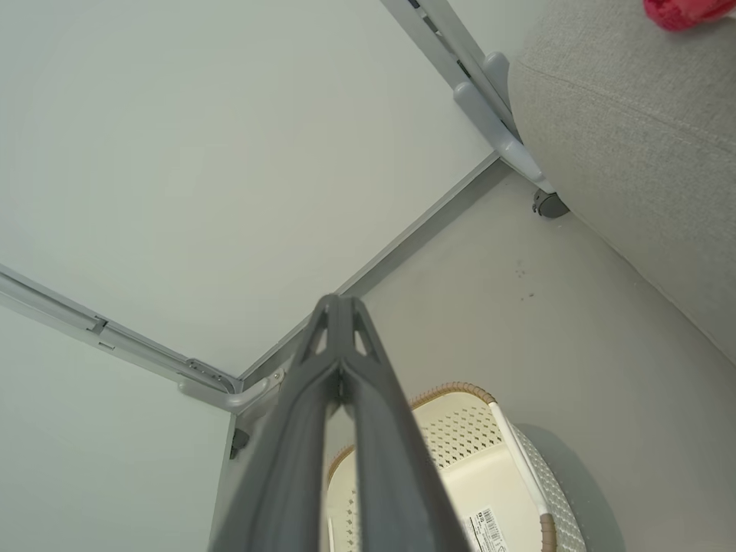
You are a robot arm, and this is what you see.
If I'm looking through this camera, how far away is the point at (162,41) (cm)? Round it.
Estimated at 59 centimeters.

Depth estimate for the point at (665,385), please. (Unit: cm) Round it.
I'd estimate 45 centimeters.

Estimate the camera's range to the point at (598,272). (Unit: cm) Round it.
58 centimeters from the camera.

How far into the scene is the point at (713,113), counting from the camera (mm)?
The camera is 221 millimeters from the point at (713,113).

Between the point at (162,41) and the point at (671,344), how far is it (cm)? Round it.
It comes to 86 centimeters.

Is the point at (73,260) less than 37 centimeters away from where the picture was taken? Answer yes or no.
no

